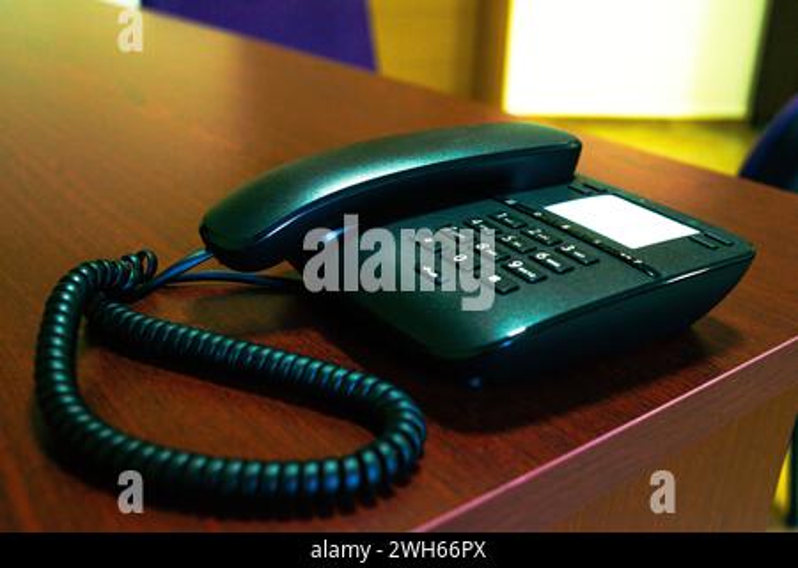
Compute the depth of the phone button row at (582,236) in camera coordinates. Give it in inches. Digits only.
21.8
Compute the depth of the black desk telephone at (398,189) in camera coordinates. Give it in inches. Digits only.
22.5
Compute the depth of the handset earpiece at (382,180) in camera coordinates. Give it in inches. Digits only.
22.4
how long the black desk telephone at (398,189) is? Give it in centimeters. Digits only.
31.8
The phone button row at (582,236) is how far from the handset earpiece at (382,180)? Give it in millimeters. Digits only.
97
